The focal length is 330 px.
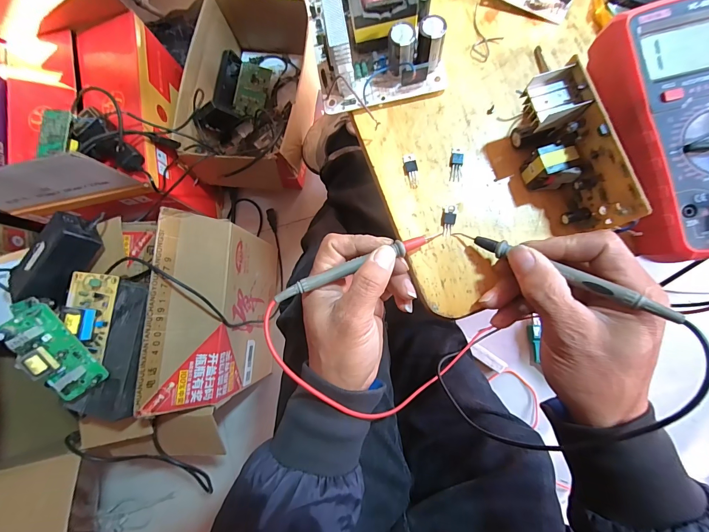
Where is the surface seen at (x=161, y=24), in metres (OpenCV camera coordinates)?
(-0.552, -0.692, 0.952)

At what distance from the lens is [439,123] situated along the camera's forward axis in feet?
0.961

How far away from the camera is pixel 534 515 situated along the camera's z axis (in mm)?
363

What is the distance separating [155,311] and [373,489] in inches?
15.04

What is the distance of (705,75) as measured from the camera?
227mm

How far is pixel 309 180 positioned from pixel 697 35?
2.435 ft

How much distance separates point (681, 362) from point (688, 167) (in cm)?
79.2

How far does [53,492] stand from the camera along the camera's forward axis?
20.42 inches

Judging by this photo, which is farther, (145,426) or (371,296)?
(145,426)

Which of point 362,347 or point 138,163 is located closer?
point 362,347

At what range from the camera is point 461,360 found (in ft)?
1.489

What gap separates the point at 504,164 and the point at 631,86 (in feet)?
0.304

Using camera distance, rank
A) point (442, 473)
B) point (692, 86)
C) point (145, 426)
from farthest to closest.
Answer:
point (145, 426) > point (442, 473) > point (692, 86)

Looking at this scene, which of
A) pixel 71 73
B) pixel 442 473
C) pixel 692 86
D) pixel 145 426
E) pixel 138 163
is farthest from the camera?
pixel 71 73

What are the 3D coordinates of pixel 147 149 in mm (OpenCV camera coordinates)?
(-396, -223, 637)

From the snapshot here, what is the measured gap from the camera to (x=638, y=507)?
212 millimetres

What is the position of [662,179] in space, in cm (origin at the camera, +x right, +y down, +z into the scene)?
(21.3, -5.9, 23.0)

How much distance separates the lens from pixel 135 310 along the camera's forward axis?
47.9 centimetres

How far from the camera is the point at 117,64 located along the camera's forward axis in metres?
0.667

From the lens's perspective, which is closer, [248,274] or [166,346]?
[166,346]

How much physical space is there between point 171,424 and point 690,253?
843 millimetres

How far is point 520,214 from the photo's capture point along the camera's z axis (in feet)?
0.907

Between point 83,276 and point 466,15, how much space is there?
594 mm
